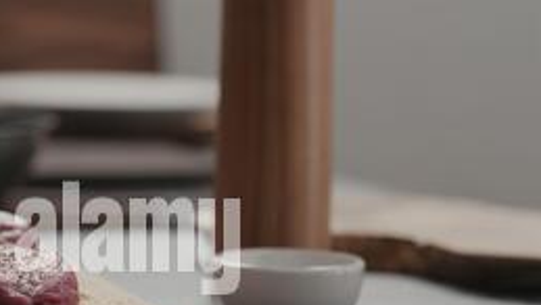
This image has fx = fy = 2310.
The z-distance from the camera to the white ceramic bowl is 1.29 meters.
